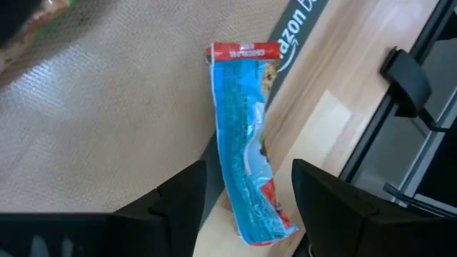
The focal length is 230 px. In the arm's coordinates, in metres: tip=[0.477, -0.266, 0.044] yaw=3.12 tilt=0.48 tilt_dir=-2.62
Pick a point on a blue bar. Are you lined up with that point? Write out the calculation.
Blue bar: pixel (245, 143)
Where the gripper would land: (233, 161)
Gap right in the picture ≈ 0.007 m
Gap up in the picture ≈ 0.010 m
Picture right, in the arm's axes = (cos(yaw), sin(yaw)) = (cos(3.12), sin(3.12)) = (-1.000, 0.022)
Picture up, in the arm's axes = (-sin(yaw), cos(yaw)) = (-0.022, -1.000)
Move = gap right * picture right + gap up * picture up = 0.007 * (-1.000, 0.022) + 0.010 * (-0.022, -1.000) = (-0.007, -0.010) m
Goal = tip + move = (0.477, -0.266) + (-0.007, -0.010) = (0.470, -0.276) m
Distance to move = sqrt((-0.007)^2 + (-0.010)^2) = 0.012 m
Lined up (within 0.02 m)? 0.012 < 0.02, so yes
